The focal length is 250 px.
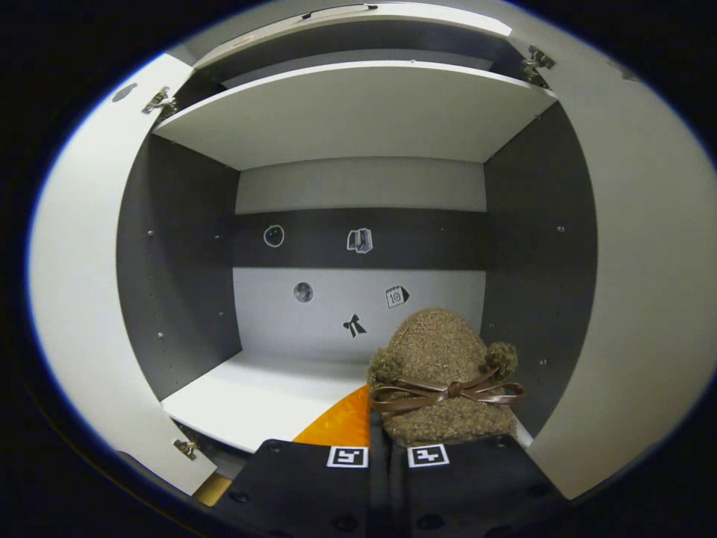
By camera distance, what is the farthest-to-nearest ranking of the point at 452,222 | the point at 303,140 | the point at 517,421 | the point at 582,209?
the point at 452,222 > the point at 303,140 > the point at 517,421 > the point at 582,209

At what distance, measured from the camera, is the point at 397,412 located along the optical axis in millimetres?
93

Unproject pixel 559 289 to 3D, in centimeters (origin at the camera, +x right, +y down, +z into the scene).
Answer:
(20.0, 2.2, 17.6)

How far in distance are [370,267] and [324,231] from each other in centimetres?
11.0

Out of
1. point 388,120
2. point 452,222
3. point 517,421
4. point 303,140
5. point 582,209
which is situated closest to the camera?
point 582,209

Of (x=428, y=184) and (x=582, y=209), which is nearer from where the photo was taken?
(x=582, y=209)

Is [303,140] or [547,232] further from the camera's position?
[303,140]

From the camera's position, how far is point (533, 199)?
8.65 inches

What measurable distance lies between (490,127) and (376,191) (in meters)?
0.231

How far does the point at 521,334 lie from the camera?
0.798ft

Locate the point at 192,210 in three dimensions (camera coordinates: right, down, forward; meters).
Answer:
(-0.283, -0.112, 0.318)

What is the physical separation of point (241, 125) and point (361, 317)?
411 mm

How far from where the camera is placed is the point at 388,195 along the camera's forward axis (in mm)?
400

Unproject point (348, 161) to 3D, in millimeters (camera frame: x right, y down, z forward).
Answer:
(-24, -231, 408)

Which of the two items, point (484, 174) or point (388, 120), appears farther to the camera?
point (484, 174)

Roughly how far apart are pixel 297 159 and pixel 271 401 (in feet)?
1.560

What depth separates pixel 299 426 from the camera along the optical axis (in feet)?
0.760

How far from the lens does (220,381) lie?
0.315 m

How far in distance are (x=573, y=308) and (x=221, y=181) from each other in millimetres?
576

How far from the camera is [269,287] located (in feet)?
1.430

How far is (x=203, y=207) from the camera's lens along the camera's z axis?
1.135ft

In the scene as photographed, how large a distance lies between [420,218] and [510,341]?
0.881ft

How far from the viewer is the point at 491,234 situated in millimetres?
362
